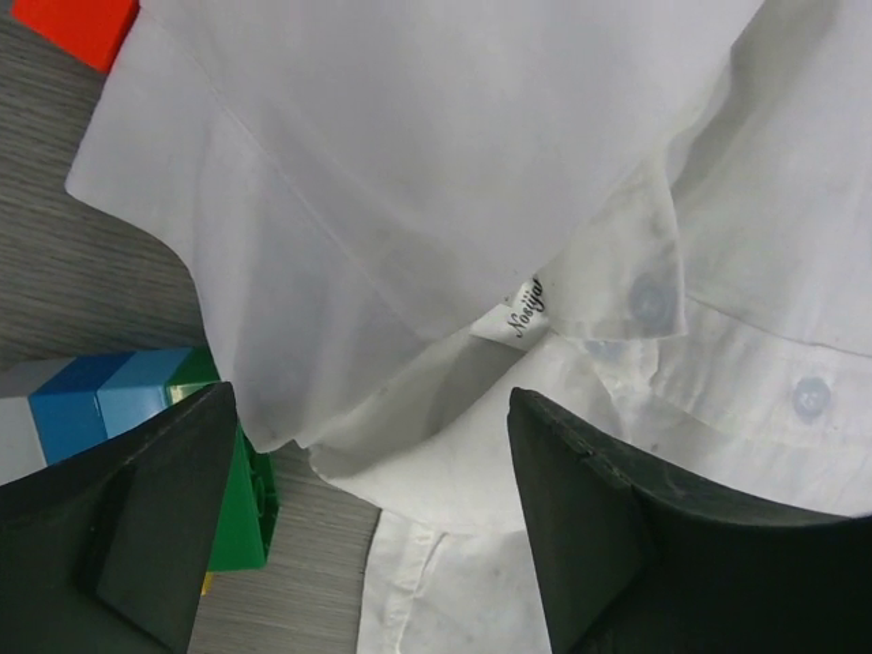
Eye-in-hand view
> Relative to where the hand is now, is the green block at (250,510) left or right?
Left.
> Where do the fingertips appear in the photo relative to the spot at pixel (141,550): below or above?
Above.
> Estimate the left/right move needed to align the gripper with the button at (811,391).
0.143 m right.
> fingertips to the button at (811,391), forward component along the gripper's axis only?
About 0.024 m.
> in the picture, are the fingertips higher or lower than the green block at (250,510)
Higher.
